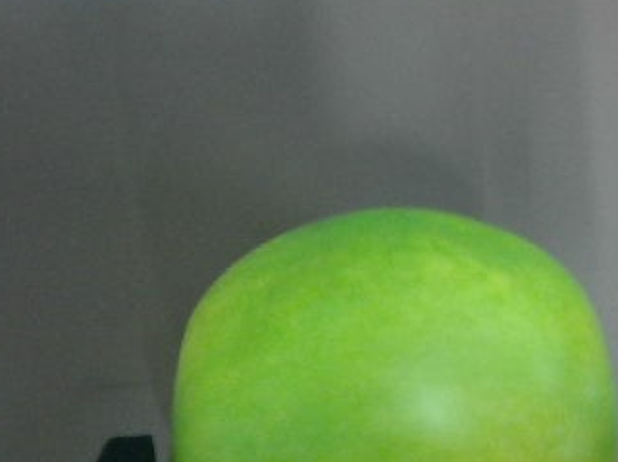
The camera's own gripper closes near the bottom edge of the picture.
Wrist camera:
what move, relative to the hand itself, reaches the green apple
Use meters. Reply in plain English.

Looks like 0.005 meters to the left, 0.018 meters up and 0.019 meters back.

